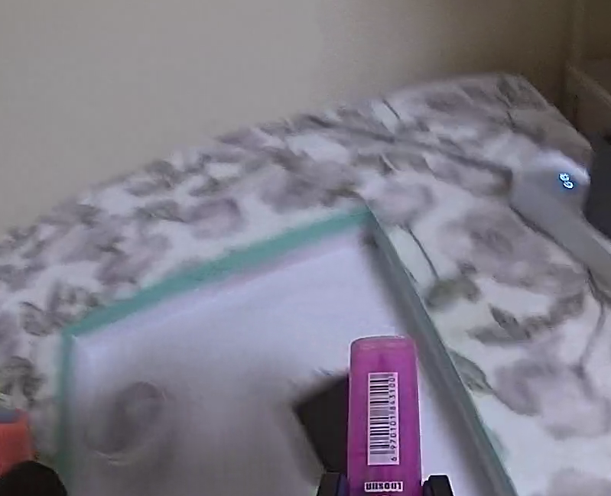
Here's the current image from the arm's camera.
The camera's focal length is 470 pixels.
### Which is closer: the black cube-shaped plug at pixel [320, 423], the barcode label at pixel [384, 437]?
The barcode label

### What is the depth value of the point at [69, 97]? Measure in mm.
450 millimeters

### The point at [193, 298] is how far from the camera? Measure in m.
0.320 meters

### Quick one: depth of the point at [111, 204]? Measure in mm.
462 millimeters

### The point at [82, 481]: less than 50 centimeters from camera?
Yes

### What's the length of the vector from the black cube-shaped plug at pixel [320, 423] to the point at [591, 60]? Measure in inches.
20.6 inches

